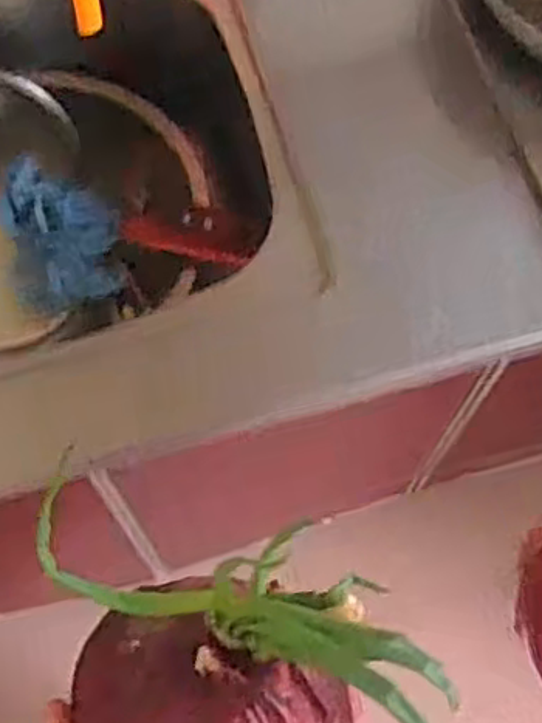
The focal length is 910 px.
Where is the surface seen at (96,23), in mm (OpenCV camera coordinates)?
(-139, -269, 726)

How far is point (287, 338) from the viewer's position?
0.842 meters

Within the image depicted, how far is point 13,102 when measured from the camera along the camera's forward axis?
817mm

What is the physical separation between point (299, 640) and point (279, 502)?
2.998 ft

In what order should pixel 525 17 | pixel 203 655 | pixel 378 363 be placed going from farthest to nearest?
pixel 378 363, pixel 525 17, pixel 203 655

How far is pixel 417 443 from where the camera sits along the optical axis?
1.181m

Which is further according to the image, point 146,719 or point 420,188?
point 420,188

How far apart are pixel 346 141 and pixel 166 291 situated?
9.01 inches

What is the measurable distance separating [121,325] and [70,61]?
26.4cm

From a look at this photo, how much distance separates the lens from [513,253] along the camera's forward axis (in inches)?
30.91

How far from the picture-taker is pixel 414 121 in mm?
820

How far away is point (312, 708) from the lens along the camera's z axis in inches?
13.42

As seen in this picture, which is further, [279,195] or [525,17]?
[279,195]

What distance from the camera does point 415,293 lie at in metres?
0.830

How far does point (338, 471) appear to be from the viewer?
1.199 metres

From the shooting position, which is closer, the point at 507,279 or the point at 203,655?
the point at 203,655

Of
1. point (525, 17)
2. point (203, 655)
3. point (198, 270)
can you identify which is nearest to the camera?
point (203, 655)

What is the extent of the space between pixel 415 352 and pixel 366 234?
11.8 centimetres

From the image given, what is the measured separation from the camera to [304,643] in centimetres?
28.5

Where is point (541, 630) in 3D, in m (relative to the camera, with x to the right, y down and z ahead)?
(0.121, 0.121, 0.412)

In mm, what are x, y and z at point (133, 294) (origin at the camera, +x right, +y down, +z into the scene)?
(-115, -56, 759)

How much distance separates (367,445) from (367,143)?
46.8 cm

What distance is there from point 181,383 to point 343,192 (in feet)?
0.759
